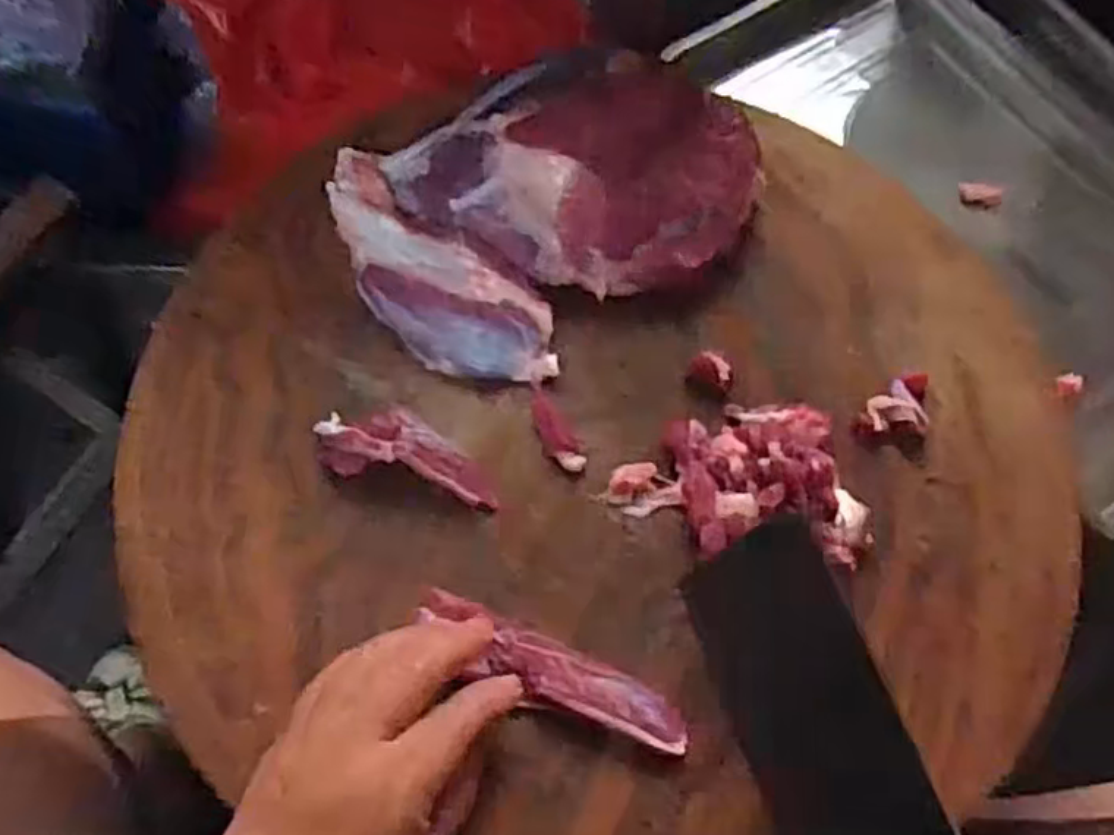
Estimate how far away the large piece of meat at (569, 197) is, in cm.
49.5
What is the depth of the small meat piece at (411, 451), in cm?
45.9
